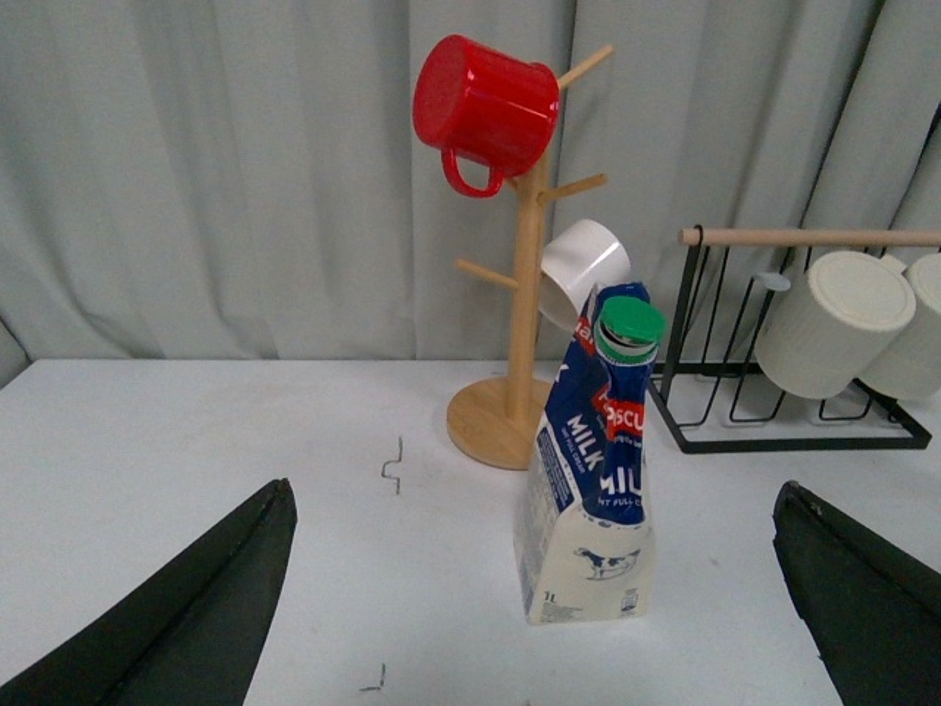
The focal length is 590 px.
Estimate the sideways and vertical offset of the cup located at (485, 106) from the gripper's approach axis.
Right by 1 mm; up by 28 mm.
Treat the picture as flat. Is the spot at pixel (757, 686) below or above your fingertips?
Below.
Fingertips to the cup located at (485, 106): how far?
295 mm.
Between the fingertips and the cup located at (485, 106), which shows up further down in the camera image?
The fingertips.
